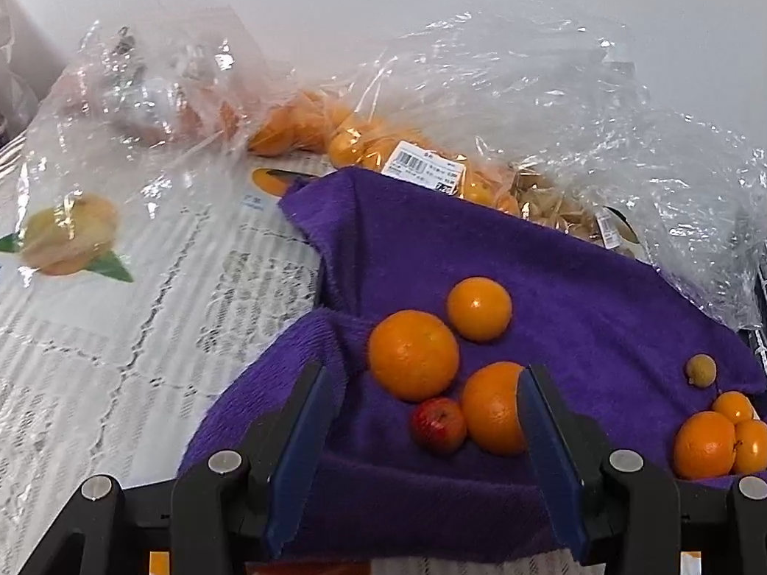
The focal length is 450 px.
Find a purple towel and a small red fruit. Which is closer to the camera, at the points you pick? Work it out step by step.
Purple towel: at (598, 317), depth: about 30.5 cm
Small red fruit: at (438, 423), depth: about 16.9 cm
Depths: 16.9 < 30.5
Closer to the camera: small red fruit
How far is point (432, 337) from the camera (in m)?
0.188
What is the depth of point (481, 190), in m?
0.353
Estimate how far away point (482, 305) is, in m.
0.231
